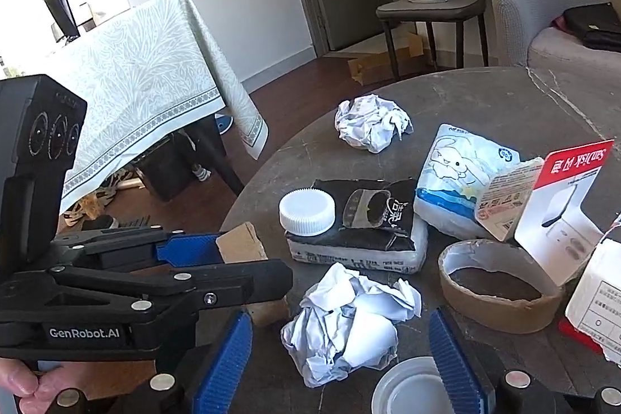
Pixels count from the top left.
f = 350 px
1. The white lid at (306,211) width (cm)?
A gripper closing on the white lid at (306,211) needs an opening of about 3.0 cm.
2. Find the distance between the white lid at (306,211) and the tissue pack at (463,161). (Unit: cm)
The distance separating the white lid at (306,211) and the tissue pack at (463,161) is roughly 9.1 cm.
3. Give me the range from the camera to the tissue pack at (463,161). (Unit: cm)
The tissue pack at (463,161) has a depth from the camera of 18.2 cm.
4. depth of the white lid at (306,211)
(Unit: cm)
The depth of the white lid at (306,211) is 18.4 cm.
